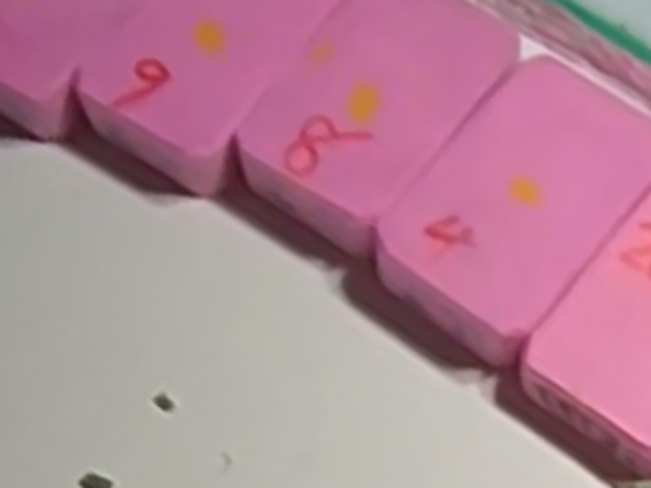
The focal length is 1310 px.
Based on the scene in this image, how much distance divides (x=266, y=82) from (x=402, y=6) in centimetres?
4.2

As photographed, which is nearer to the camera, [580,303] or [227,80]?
[580,303]

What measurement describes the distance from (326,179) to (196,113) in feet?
0.130

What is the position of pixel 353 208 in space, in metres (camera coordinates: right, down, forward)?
(0.007, -0.009, 0.324)

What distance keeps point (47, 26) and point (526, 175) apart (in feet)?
0.431

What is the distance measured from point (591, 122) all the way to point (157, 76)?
113mm

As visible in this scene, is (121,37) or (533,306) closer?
(533,306)

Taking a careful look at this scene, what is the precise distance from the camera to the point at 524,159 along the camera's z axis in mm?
326

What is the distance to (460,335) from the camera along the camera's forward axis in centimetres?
32.1

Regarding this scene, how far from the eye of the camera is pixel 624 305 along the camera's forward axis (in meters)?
0.311

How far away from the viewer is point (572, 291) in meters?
0.313

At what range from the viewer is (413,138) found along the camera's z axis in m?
0.332

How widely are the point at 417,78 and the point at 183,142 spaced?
0.062 meters

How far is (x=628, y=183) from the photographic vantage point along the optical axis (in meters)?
0.324

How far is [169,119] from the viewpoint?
34.2 cm

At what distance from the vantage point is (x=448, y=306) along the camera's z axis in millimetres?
317

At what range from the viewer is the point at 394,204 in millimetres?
324

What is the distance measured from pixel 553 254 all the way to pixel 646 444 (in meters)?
0.051

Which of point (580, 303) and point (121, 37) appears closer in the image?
point (580, 303)

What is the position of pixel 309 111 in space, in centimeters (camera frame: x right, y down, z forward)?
(-0.4, -3.3, 33.8)

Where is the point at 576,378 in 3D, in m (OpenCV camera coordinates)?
(0.059, 0.032, 0.305)
